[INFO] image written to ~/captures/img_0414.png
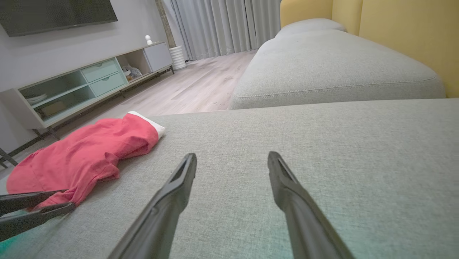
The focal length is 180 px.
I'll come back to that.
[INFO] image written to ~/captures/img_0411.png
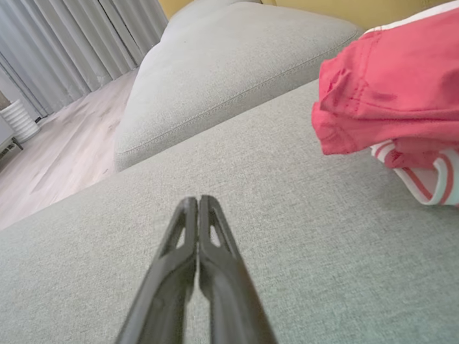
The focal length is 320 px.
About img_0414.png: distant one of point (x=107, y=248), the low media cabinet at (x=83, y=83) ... the low media cabinet at (x=83, y=83)
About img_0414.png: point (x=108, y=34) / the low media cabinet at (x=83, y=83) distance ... 3 ft
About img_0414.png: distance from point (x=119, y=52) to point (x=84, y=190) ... 9 ft
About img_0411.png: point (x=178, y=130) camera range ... 2 ft
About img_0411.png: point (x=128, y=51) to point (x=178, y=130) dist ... 11 ft
